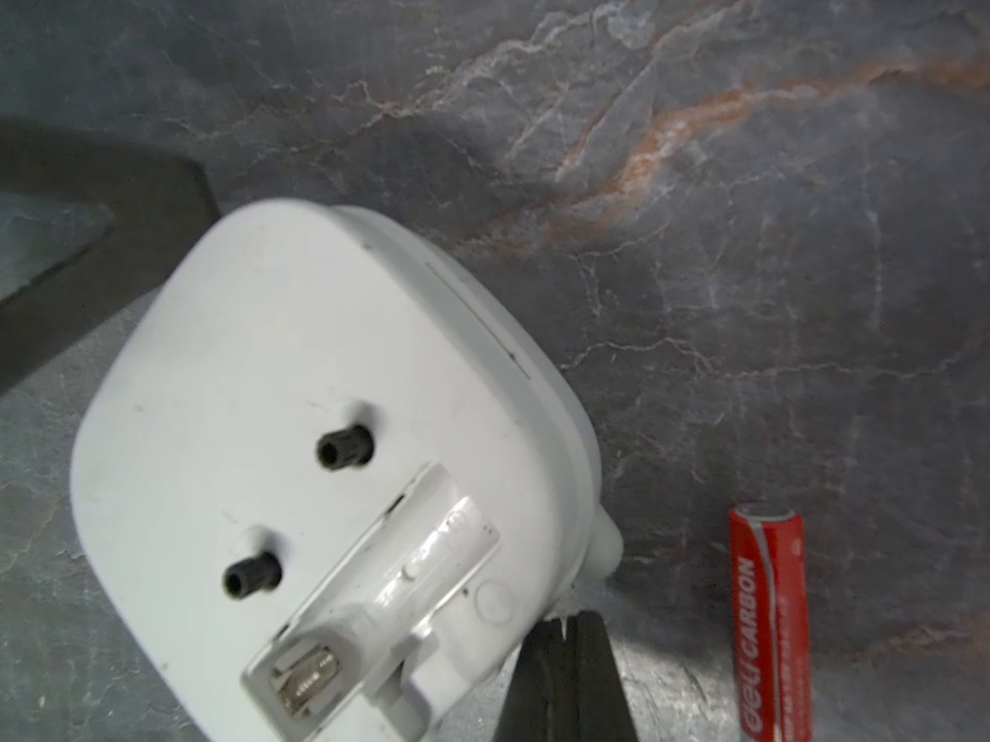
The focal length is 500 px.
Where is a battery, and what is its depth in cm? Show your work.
Position in the image: (767, 530)
Endpoints: (733, 644), (808, 641)
Span in the image = √((808 − 733)² + (644 − 641)²) = 75 px
Actual span ≈ 1.4 cm
Depth = focal length × actual span / span in the image = 500 × 1.4 / 75 = 9.3 cm
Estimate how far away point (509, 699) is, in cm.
7.4
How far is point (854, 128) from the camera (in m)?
0.098
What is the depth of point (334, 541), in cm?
8.4
